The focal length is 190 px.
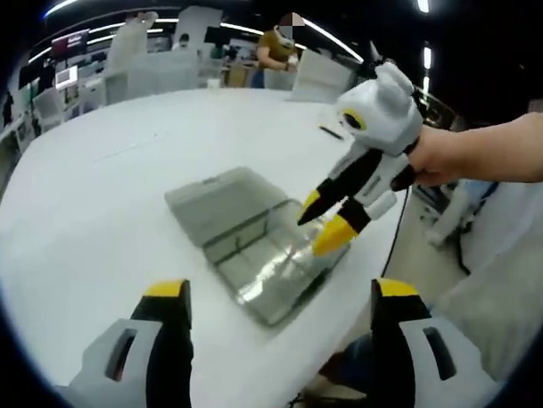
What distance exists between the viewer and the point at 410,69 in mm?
2853

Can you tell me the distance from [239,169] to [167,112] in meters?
0.495

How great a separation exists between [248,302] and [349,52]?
5513mm

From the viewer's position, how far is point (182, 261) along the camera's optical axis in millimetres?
223

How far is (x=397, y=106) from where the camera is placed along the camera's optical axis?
119 mm

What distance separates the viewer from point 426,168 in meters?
0.157

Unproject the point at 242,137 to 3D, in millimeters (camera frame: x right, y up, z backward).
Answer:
(-86, 192, -519)

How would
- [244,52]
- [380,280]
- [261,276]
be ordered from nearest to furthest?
[380,280]
[261,276]
[244,52]

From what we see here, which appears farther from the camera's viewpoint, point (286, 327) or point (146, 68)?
point (146, 68)

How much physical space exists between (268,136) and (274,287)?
0.459 metres

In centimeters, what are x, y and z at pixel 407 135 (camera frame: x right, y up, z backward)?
(12.2, 6.2, -13.1)

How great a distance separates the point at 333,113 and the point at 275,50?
0.819m

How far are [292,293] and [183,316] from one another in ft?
0.601

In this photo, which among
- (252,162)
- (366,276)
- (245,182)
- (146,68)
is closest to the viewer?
(366,276)

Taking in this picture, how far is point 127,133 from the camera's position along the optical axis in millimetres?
420

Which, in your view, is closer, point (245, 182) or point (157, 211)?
point (157, 211)

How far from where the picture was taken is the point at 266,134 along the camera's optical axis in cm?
56.9

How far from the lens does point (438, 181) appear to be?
6.52 inches

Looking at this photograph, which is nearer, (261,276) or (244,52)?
(261,276)

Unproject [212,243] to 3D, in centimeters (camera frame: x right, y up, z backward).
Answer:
(-6.9, -4.6, -21.1)

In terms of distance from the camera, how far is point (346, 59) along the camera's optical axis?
3538mm

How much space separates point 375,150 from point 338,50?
205.81 inches

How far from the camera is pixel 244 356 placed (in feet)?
0.511
